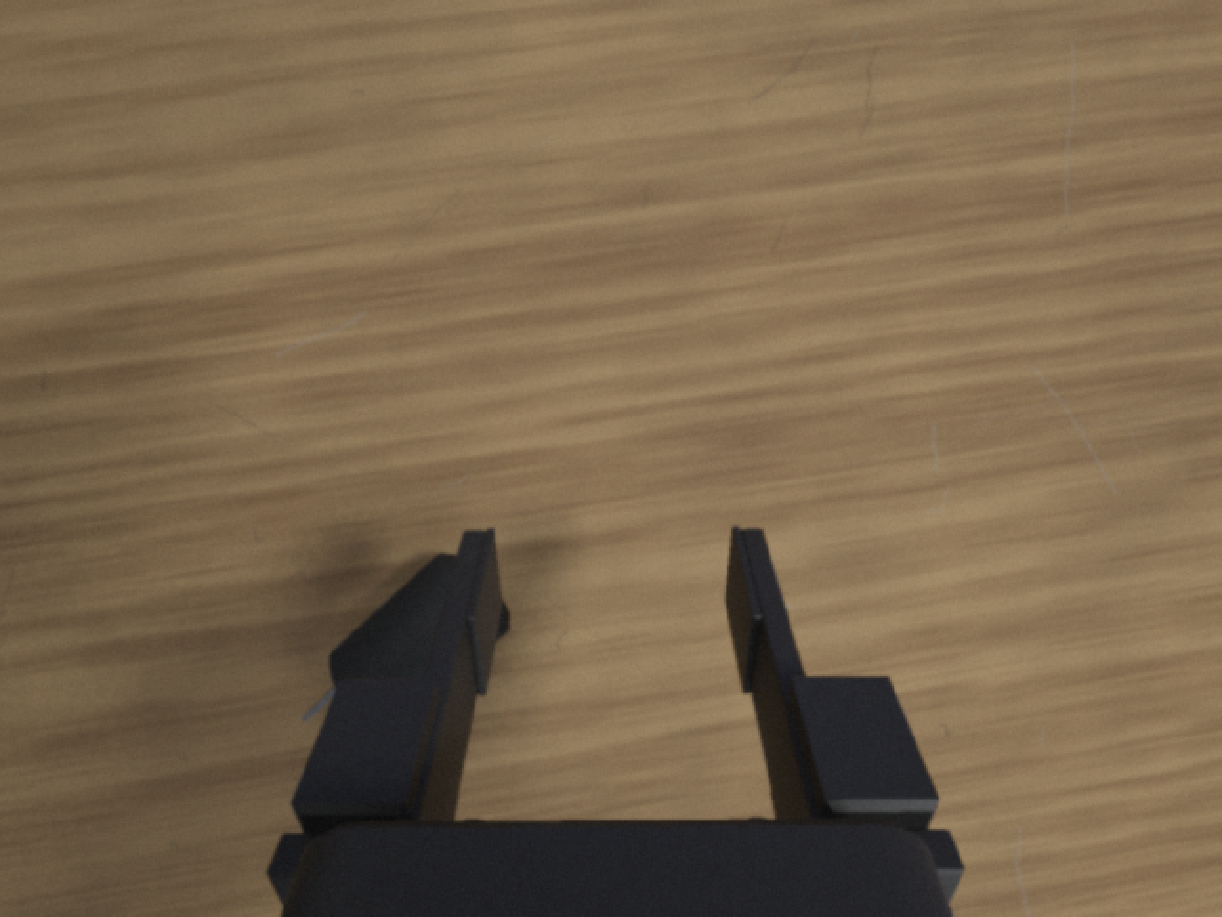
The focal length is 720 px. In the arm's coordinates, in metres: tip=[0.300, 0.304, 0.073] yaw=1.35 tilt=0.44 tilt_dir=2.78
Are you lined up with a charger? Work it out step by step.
Charger: at (398, 633)
Going straight down, the gripper lands at: (598, 503)
Offset right in the picture ≈ -0.058 m
Offset up in the picture ≈ -0.030 m
Picture right, in the arm's axes = (cos(yaw), sin(yaw)) = (cos(1.35), sin(1.35)) = (0.219, 0.976)
Picture up, in the arm's axes = (-sin(yaw), cos(yaw)) = (-0.976, 0.219)
Move = offset right × picture right + offset up × picture up = -0.058 × (0.219, 0.976) + (-0.030) × (-0.976, 0.219) = (0.017, -0.063) m
Target = tip + move = (0.300, 0.304) + (0.017, -0.063) = (0.317, 0.241) m
Length of the move = √(0.017² + (-0.063)²) = 0.065 m
Lined up (within 0.02 m)? 0.065 ≥ 0.02, so no
